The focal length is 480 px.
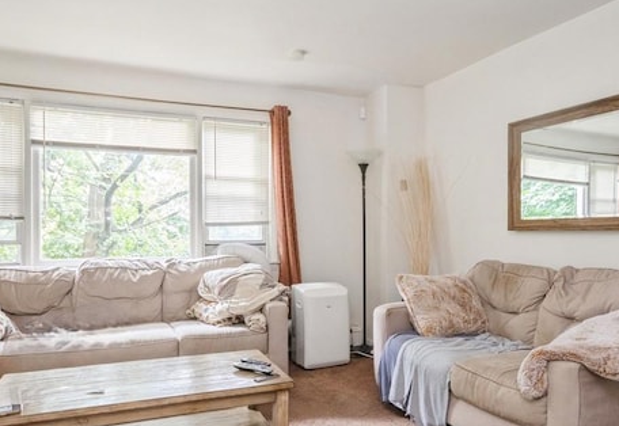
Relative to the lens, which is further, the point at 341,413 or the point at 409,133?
the point at 409,133

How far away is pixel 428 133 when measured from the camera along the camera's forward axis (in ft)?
14.6

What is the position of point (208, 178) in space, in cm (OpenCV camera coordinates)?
(-88, -30, 420)

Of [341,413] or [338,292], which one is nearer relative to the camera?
[341,413]

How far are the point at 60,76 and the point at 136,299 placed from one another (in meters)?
1.83

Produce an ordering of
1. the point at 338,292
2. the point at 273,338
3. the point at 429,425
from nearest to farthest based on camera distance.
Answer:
1. the point at 429,425
2. the point at 273,338
3. the point at 338,292

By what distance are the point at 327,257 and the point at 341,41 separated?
200 centimetres

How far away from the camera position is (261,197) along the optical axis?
439 cm

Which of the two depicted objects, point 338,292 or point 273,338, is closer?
point 273,338

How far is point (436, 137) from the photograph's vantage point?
4.33 metres

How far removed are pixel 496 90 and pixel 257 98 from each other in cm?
203

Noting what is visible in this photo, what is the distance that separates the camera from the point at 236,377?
86.3 inches

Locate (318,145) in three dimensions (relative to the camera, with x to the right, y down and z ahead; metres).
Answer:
(0.08, -0.63, 4.58)

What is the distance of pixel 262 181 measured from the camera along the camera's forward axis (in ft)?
14.5

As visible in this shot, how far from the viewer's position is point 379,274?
4.51 meters

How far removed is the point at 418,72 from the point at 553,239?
1.77 meters

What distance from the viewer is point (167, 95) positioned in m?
4.10

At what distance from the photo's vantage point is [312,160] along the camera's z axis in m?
4.54

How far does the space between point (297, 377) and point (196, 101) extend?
245cm

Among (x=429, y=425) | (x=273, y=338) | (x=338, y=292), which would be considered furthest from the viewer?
(x=338, y=292)

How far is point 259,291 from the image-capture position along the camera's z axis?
340cm

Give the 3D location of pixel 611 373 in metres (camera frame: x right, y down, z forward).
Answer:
(1.13, 0.60, 1.77)

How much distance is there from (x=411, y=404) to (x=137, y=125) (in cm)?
301
